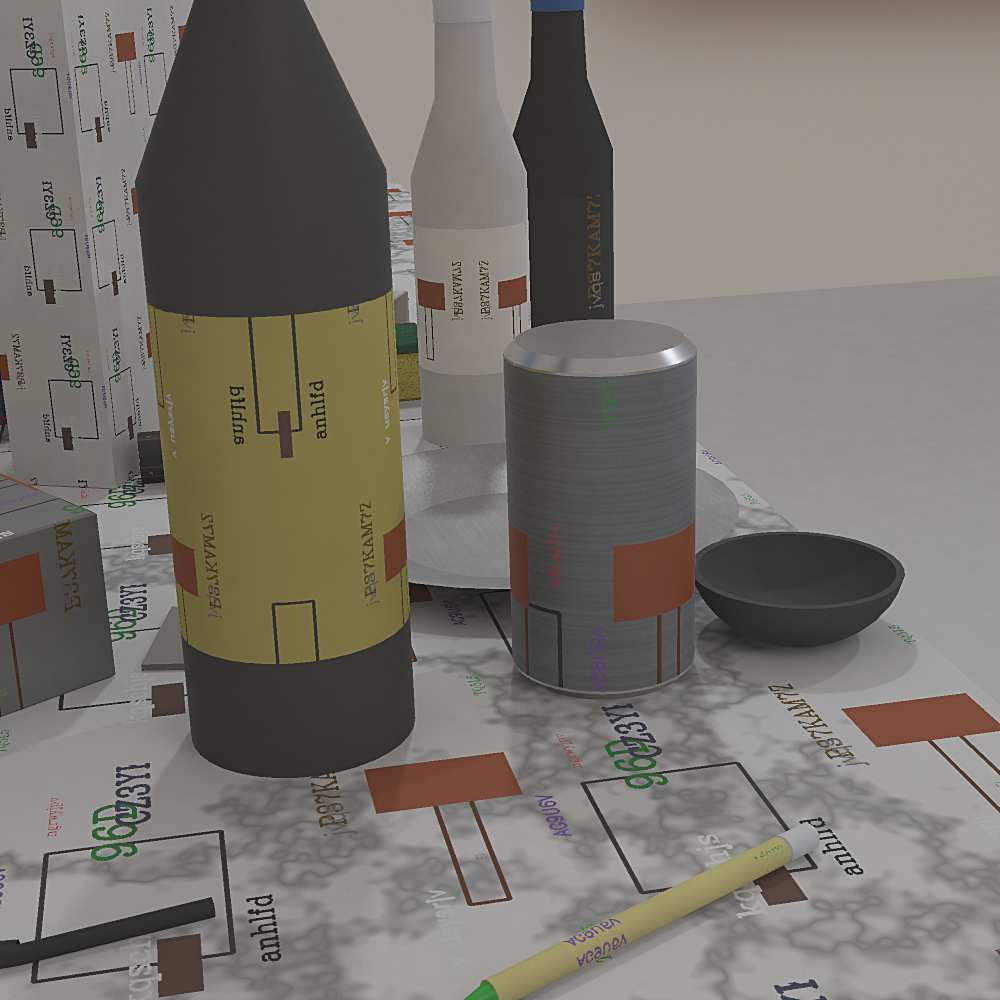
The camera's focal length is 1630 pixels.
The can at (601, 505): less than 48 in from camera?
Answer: yes
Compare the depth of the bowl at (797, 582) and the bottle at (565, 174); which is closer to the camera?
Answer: The bowl is closer to the camera.
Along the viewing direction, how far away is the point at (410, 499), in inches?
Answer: The depth is 29.8 in.
